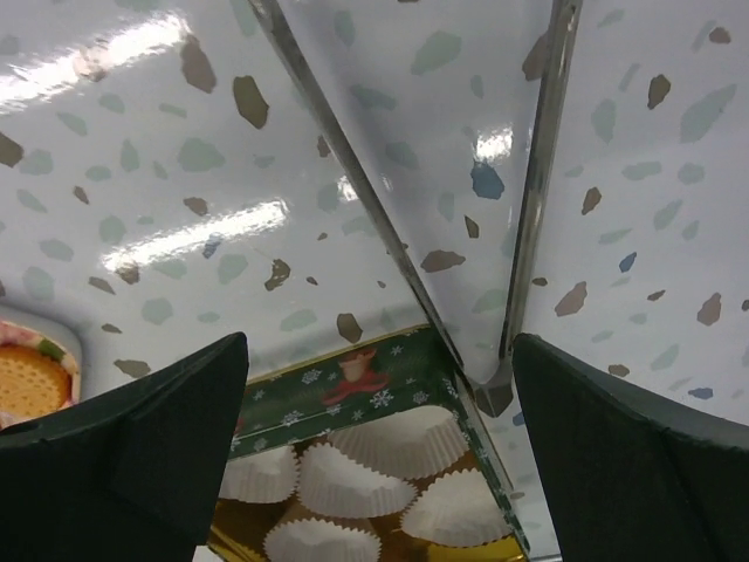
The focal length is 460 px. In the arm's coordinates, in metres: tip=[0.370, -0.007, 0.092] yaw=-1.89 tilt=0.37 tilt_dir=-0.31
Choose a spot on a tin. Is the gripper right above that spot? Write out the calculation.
Tin: at (351, 381)
Where the gripper would land: (381, 245)
Error right in the image ≈ -0.014 m
Error up in the image ≈ -0.063 m
Image right, in the arm's axes = (cos(yaw), sin(yaw)) = (cos(-1.89), sin(-1.89)) = (-0.314, -0.949)
Image up, in the arm's axes = (-sin(yaw), cos(yaw)) = (0.949, -0.314)
Move = error right × image right + error up × image up = -0.014 × (-0.314, -0.949) + (-0.063) × (0.949, -0.314) = (-0.055, 0.033) m
Goal = tip + move = (0.370, -0.007) + (-0.055, 0.033) = (0.315, 0.026) m
Length of the move = √((-0.055)² + 0.033²) = 0.064 m
Lined up (within 0.02 m)? 0.064 ≥ 0.02, so no
